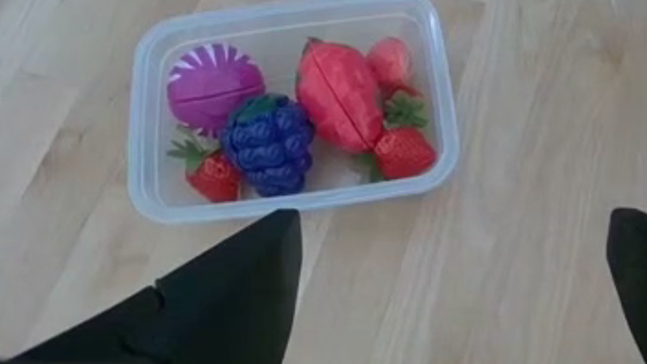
For my lab report, what is the width of the container @ column 354, row 19? Answer in centimetres.
17 centimetres
What is the true 3D distance from the strawberry @ column 211, row 174 to the pink fruit @ column 215, row 77? Answer in centimetres.
5 centimetres
Could you tell me the width of the produce @ column 268, row 132? Answer in centimetres.
4 centimetres
How far is the strawberry @ column 211, row 174 from where the picture was taken? Answer in centimetres.
33 centimetres
If you stretched a string from the produce @ column 268, row 132 straight to the container @ column 354, row 19, how long would it be? Answer in centimetres.
9 centimetres
What's the depth of the container @ column 354, row 19 in this frame? Answer in centimetres.
35 centimetres
